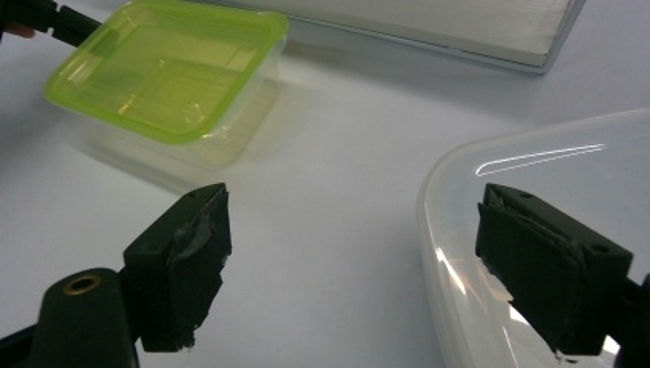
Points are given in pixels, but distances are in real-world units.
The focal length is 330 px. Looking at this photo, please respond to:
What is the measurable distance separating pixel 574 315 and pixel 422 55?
216mm

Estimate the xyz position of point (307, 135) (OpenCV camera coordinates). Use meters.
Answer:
(-0.012, -0.033, 0.229)

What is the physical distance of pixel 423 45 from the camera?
243 millimetres

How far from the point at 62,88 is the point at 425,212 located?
0.25 meters

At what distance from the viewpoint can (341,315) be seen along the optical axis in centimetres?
17.0

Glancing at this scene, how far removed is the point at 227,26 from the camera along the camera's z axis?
0.23 meters

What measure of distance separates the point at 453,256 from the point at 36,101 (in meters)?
0.38

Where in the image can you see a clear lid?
(581,181)

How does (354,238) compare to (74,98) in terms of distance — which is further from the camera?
(74,98)

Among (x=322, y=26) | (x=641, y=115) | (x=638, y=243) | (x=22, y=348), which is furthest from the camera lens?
(x=322, y=26)

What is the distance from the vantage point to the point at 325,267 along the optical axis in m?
0.18

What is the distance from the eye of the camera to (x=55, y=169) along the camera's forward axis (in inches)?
10.20

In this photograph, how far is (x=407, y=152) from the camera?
0.21 meters

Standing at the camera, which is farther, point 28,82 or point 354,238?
point 28,82

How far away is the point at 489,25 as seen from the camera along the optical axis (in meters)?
0.23

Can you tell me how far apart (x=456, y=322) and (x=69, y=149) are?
30.4 centimetres

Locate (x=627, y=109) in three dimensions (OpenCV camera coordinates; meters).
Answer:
(0.178, -0.043, 0.194)

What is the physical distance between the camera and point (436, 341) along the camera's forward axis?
0.513ft
